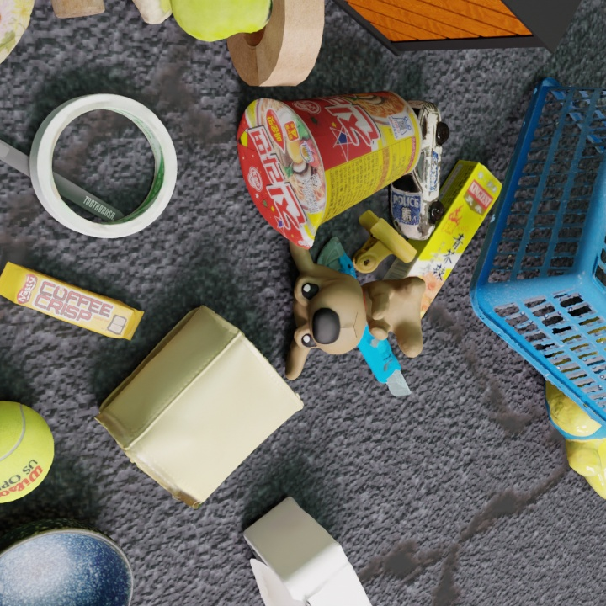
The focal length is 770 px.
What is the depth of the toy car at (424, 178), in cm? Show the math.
Edge pixels: (424, 100), (412, 239)
True span ≈ 11.4 cm
Span in the image = √((424 - 412)² + (239 - 100)²) = 140 px
Distance from the camera = focal length · true span / span in the image = 770 · 11.4 / 140 = 62.7 cm
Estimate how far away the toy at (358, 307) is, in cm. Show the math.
Edge pixels: (293, 289), (425, 289)
True span ≈ 10.3 cm
Span in the image = 425 - 293 = 132 px
Distance from the camera = focal length · true span / span in the image = 770 · 10.3 / 132 = 60.1 cm
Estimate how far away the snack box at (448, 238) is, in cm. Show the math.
Edge pixels: (501, 184), (422, 311)
True span ≈ 13.2 cm
Span in the image = √((501 - 422)² + (311 - 184)²) = 150 px
Distance from the camera = focal length · true span / span in the image = 770 · 13.2 / 150 = 67.8 cm
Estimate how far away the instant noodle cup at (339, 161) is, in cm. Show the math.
Edge pixels: (237, 152), (420, 152)
True span ≈ 13.5 cm
Span in the image = 420 - 237 = 183 px
Distance from the camera = focal length · true span / span in the image = 770 · 13.5 / 183 = 56.8 cm
